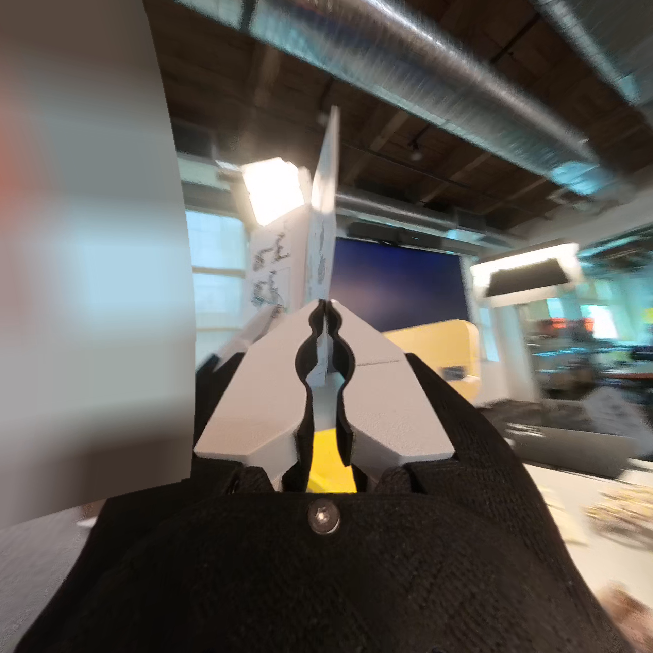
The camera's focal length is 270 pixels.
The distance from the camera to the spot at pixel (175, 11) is 73 inches.
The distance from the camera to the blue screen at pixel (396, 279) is 85 inches.
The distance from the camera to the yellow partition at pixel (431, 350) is 32 inches.
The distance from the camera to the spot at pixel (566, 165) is 110 inches.
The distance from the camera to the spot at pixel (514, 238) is 185 inches.
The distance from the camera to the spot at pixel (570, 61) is 96 inches.
